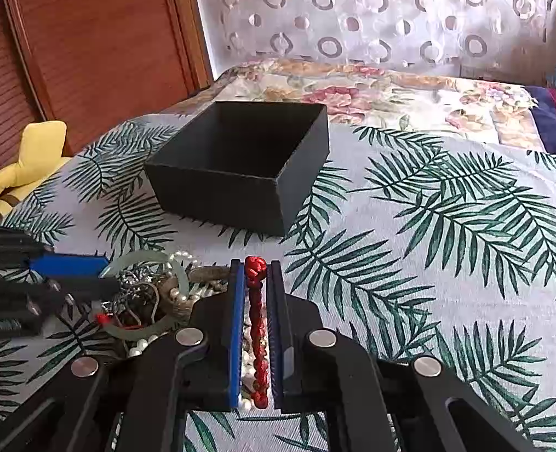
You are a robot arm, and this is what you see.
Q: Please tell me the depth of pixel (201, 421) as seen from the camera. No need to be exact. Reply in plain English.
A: Seen from the camera, pixel (201, 421) lies at a depth of 7 in.
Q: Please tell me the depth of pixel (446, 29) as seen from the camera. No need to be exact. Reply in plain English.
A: Seen from the camera, pixel (446, 29) lies at a depth of 61 in.
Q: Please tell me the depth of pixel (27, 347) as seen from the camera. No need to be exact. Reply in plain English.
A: Seen from the camera, pixel (27, 347) lies at a depth of 8 in.
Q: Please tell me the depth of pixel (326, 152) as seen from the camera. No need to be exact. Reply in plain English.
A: Seen from the camera, pixel (326, 152) lies at a depth of 13 in.
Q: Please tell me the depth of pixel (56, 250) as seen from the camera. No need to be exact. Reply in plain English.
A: Seen from the camera, pixel (56, 250) lies at a depth of 11 in.
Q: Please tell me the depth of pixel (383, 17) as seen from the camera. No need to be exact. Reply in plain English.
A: Seen from the camera, pixel (383, 17) lies at a depth of 65 in.
